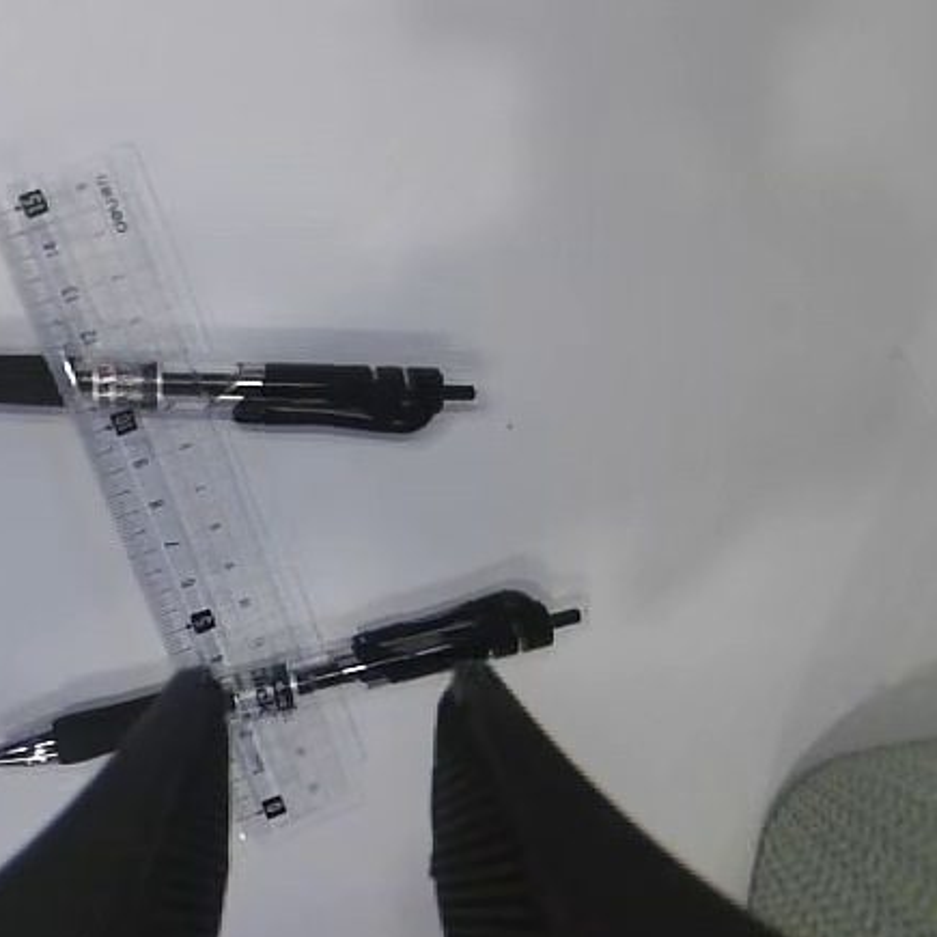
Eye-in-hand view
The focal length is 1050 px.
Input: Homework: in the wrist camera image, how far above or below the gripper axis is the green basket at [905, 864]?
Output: It's 103 mm down.
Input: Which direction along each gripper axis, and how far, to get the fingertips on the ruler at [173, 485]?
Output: It's 34 mm left, 31 mm down and 126 mm forward.
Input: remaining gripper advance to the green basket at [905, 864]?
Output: Approx. 76 mm.
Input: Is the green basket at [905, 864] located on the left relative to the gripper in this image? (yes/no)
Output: no
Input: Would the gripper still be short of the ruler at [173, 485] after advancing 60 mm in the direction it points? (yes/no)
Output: yes
